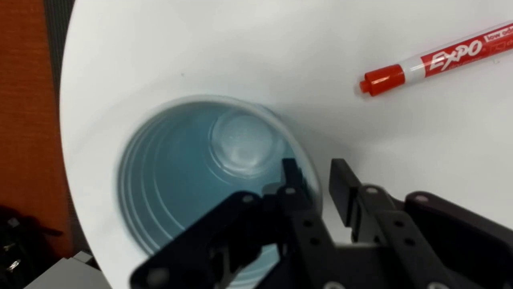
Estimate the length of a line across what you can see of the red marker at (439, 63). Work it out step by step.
Real size ≈ 1.6 cm
Edge pixels: (434, 49), (442, 72)
Size in the image = √((442 - 434)² + (72 - 49)²) = 24 px
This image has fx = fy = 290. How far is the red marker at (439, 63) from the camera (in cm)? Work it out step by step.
Depth = focal length × real size / size in the image = 290 × 1.6 / 24 = 19.3 cm
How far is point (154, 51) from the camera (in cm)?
23.5
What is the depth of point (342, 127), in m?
0.23
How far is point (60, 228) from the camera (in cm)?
109.9
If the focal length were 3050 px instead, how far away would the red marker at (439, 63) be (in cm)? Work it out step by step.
Depth = focal length × real size / size in the image = 3050 × 1.6 / 24 = 203.3 cm
